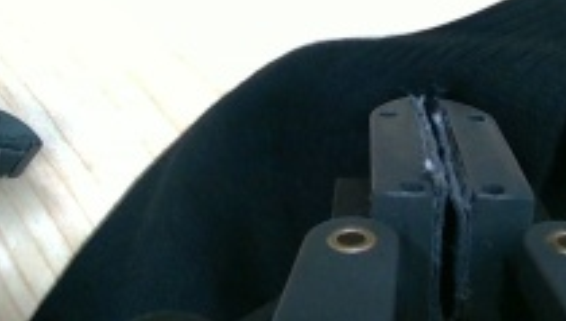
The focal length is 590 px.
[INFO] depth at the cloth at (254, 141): 5.6 in
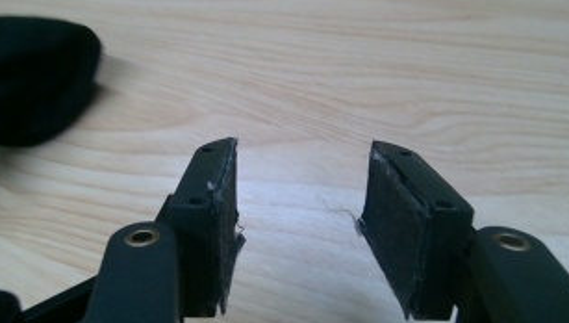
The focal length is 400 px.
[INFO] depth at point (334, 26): 8.3 in
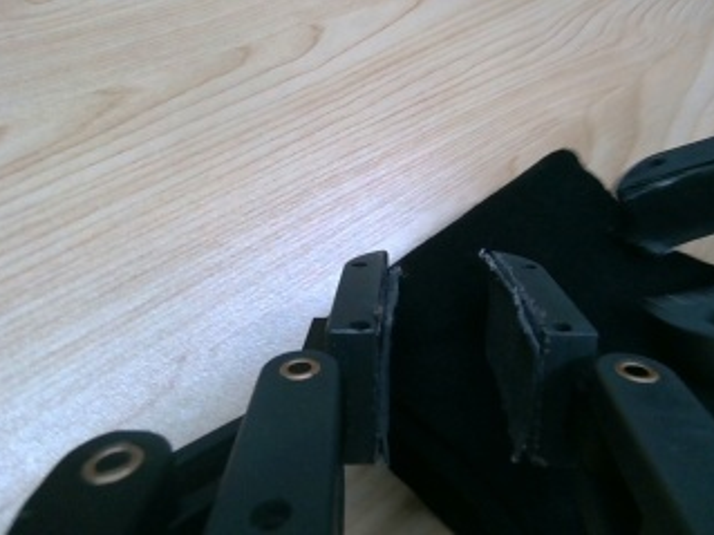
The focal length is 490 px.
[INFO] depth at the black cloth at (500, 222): 6.2 in
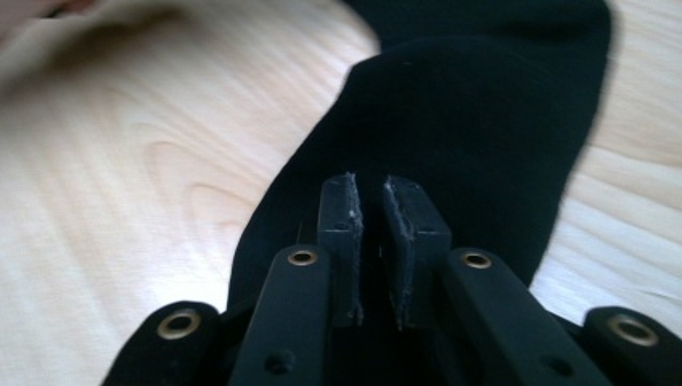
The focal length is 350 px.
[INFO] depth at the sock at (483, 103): 4.4 in
